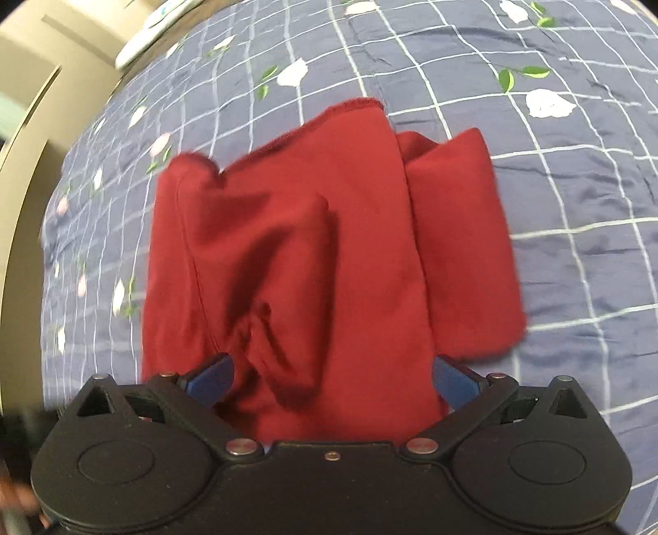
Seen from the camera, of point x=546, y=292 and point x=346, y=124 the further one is point x=346, y=124.
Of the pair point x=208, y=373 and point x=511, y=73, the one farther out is point x=511, y=73.
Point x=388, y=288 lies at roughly 7 in from the camera.
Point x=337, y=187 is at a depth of 9 in.
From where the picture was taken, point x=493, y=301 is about 6 in away.
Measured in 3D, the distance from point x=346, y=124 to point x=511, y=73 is 7 in.
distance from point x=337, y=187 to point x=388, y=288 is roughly 3 in
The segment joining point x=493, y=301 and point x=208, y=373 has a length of 6 in.
